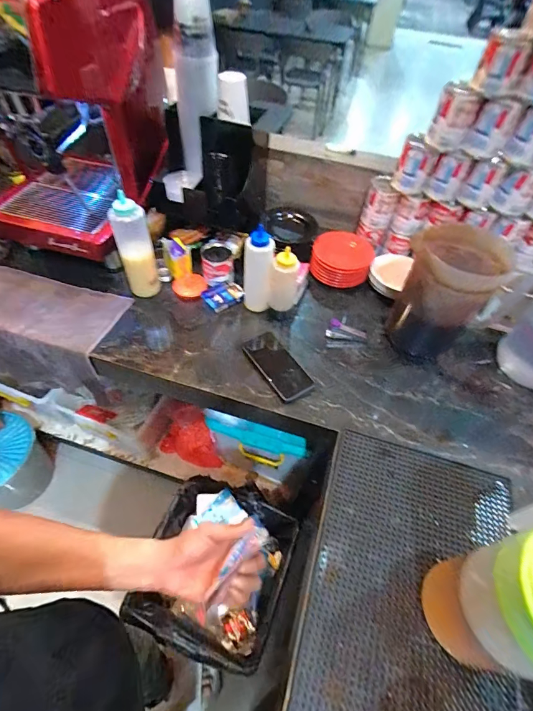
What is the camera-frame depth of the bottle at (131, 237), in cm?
77.8
